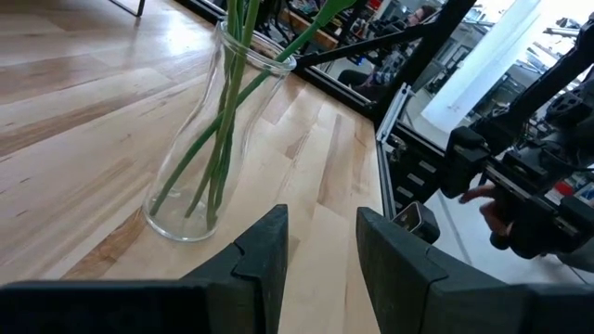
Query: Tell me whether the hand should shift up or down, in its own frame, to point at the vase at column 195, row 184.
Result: It's down.
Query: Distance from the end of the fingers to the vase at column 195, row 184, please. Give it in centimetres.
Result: Looks like 12.3 cm.
